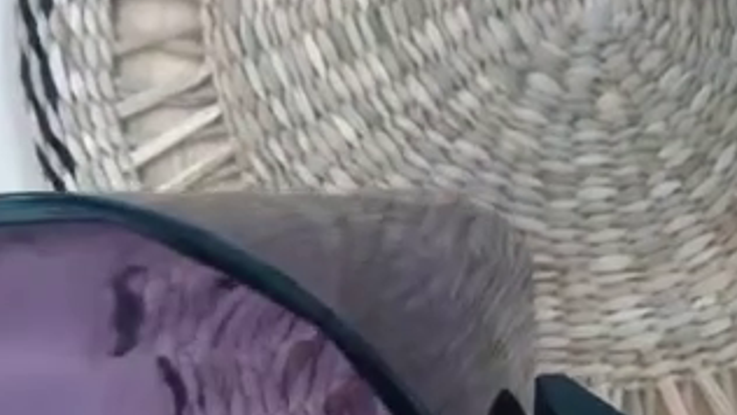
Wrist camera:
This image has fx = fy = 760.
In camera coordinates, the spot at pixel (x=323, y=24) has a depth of 26.1 cm.
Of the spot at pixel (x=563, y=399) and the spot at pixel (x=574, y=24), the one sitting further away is the spot at pixel (x=574, y=24).
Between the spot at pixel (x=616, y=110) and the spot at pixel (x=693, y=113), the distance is 2.5 cm.
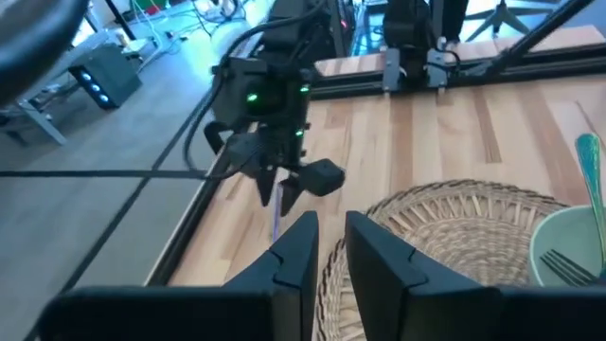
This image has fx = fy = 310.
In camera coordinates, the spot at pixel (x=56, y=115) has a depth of 367.1 cm.
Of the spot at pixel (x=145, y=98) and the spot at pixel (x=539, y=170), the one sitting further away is the spot at pixel (x=145, y=98).
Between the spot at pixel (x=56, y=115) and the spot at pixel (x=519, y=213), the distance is 470.5 cm.
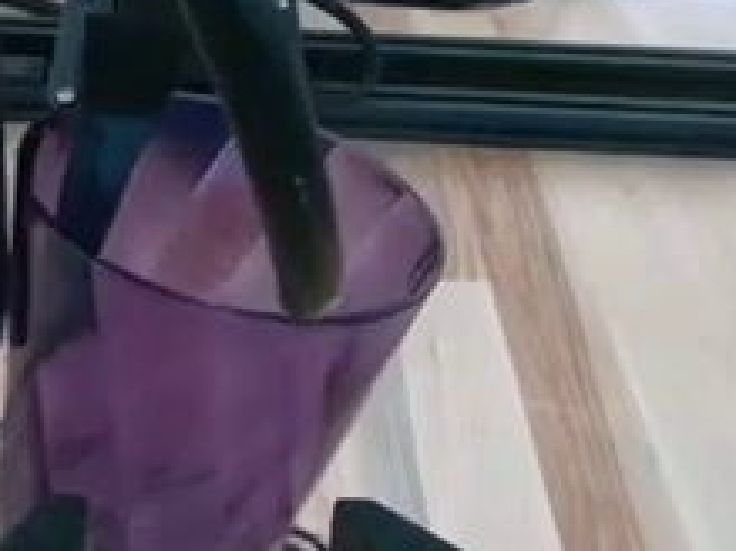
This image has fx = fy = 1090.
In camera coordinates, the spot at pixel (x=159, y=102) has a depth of 21.7 cm.
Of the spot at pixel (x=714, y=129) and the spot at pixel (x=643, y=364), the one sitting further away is the spot at pixel (x=714, y=129).
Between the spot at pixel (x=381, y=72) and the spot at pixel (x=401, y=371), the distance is 20.7 cm.
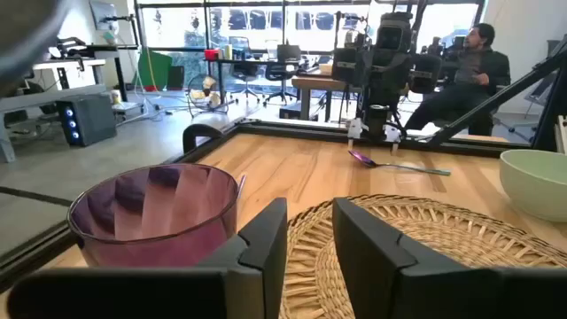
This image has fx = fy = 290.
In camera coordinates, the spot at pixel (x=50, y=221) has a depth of 196.5 cm.
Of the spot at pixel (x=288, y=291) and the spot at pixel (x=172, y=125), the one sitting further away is the spot at pixel (x=172, y=125).
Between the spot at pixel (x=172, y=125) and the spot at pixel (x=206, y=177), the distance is 429.8 cm.
